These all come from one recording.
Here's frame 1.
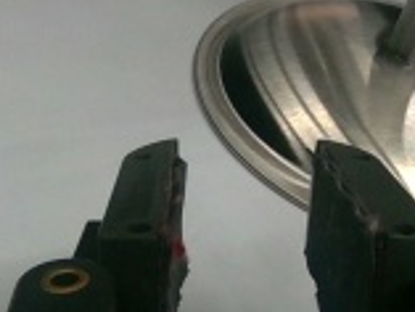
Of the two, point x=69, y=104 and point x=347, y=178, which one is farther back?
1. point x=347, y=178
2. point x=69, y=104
2
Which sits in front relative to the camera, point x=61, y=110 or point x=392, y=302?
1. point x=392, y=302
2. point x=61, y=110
1
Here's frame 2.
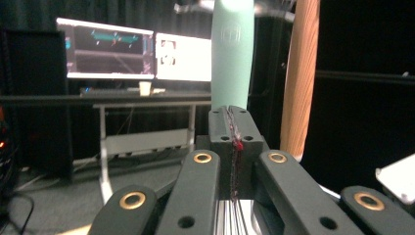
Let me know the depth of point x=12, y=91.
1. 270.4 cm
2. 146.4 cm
2
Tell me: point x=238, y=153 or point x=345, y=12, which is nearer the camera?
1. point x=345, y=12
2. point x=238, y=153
2
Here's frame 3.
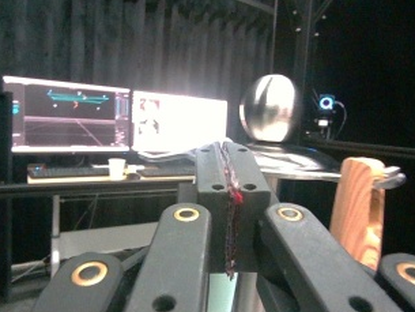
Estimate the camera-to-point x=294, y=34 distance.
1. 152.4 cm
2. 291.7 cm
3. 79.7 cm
1
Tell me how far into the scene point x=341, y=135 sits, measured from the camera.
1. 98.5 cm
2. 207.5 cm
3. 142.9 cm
3
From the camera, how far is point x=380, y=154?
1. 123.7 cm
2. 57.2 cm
1
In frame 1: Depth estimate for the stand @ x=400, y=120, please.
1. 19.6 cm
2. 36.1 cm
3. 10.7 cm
1
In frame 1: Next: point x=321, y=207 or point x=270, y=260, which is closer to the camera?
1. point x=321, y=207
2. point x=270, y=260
1
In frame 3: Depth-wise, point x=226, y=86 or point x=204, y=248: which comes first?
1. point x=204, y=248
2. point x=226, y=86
1
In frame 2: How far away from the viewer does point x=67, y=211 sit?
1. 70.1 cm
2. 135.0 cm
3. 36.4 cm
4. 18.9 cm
2
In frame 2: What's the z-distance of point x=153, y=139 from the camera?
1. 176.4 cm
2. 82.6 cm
1
